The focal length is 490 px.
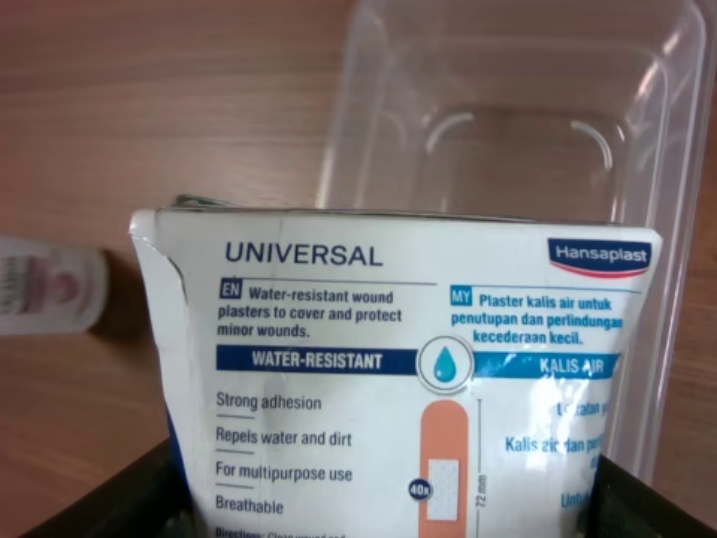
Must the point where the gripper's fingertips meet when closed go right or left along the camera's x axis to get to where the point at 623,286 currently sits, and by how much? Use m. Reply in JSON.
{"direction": "right", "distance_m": 0.035}

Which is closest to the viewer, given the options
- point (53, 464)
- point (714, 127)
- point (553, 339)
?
point (553, 339)

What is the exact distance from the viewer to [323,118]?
0.310 metres

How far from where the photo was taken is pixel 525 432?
7.0 centimetres

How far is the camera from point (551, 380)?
69 mm

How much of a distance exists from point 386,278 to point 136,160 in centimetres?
34.0

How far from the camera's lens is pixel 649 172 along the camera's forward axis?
0.244 meters

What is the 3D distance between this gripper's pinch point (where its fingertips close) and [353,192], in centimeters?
22.0

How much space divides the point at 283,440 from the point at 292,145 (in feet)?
0.879

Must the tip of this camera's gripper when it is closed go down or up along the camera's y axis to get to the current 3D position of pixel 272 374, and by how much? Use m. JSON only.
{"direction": "up", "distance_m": 0.019}

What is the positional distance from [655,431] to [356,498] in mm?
225

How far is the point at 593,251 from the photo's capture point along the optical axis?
0.071 m

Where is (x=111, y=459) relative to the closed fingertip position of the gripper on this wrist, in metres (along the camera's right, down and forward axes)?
(-0.176, 0.097, 0.249)

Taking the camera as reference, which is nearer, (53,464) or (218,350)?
(218,350)

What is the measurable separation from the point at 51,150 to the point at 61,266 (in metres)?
0.124

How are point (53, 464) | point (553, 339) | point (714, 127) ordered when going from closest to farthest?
point (553, 339)
point (714, 127)
point (53, 464)

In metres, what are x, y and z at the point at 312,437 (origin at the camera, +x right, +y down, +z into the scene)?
(-0.007, 0.024, 0.071)

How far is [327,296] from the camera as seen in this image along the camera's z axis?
0.071 m

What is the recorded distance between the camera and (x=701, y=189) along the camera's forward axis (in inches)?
9.25

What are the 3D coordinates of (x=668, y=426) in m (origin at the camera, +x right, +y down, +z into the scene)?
(0.155, 0.079, 0.232)

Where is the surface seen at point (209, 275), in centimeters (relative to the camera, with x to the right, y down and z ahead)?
(-2.2, 0.1, 7.2)

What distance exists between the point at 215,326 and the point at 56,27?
1.447 ft

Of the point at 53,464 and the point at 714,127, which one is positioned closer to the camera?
the point at 714,127

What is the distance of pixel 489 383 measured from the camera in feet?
0.230

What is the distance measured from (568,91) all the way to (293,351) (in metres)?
0.253

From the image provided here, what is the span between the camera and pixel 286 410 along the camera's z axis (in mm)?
71
